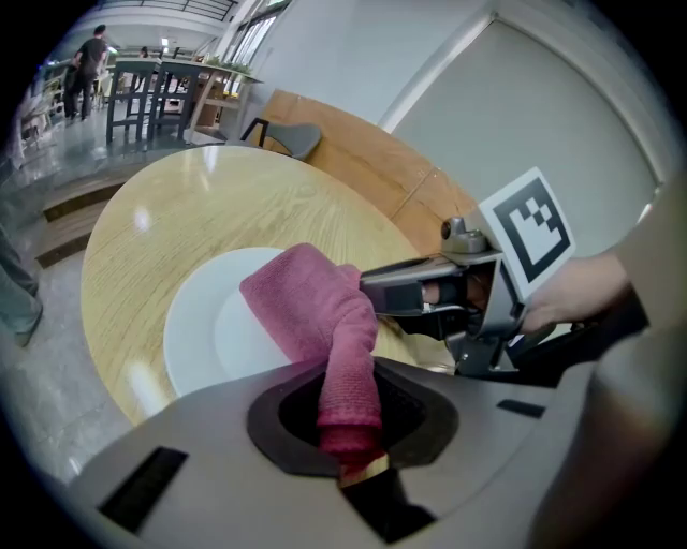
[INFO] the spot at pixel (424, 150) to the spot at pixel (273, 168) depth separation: 54.0 centimeters
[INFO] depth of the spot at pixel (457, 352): 11.4 centimeters
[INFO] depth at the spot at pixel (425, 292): 10.6 centimeters
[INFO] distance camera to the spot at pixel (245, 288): 11.4 centimeters
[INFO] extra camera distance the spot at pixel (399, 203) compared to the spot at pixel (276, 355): 73.3 centimeters
